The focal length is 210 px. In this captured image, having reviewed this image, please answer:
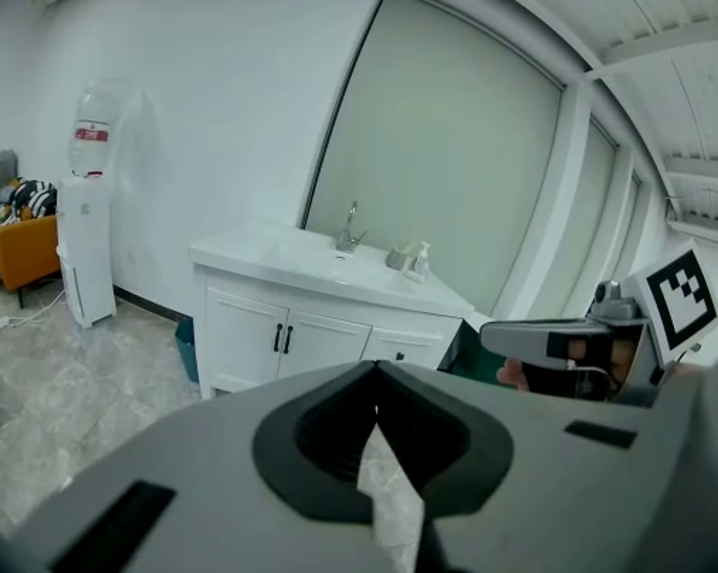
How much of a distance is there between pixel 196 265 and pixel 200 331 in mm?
259

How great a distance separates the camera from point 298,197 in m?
0.985

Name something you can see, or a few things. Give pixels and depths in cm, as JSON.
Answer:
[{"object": "doors", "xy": [285, 341], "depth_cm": 74.2}]

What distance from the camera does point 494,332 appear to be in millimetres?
163

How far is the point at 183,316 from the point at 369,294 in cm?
133.4

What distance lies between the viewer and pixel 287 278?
0.621 metres

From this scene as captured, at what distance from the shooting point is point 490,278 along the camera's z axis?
4.724 feet

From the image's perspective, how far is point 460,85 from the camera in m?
0.883

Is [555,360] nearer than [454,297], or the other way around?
[555,360]

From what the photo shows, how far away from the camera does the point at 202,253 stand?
0.554m

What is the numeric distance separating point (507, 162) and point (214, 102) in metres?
1.792

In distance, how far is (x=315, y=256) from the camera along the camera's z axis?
977 mm

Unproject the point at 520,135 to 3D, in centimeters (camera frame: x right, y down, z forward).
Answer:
(110.9, -101.4, 101.9)

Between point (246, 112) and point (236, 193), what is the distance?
0.415 metres

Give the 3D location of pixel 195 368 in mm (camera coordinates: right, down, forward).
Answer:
(-784, 410, 883)

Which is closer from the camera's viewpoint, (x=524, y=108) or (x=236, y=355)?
(x=236, y=355)

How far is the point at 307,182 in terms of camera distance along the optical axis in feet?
3.236

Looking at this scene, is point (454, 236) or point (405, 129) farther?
point (454, 236)
